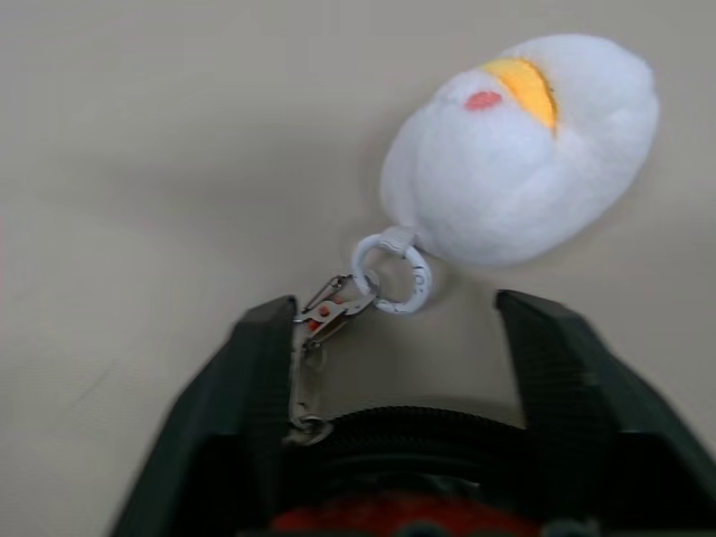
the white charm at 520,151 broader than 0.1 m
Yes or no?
No
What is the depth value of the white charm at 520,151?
Maybe 8.7 cm.
